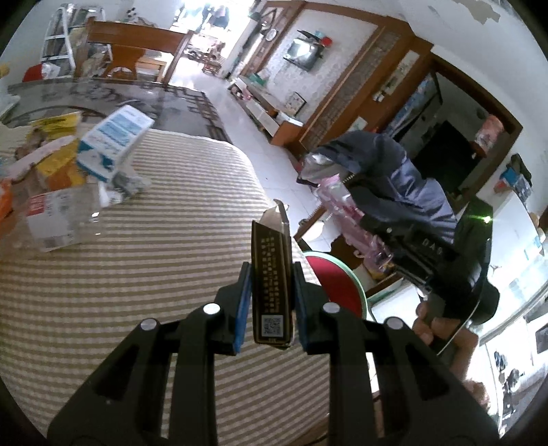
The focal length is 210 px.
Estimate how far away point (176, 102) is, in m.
0.485
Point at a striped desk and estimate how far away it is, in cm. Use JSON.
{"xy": [137, 274], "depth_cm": 18.3}
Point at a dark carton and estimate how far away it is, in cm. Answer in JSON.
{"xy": [271, 278], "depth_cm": 10.9}
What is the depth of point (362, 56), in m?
1.812
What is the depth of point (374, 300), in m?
1.508
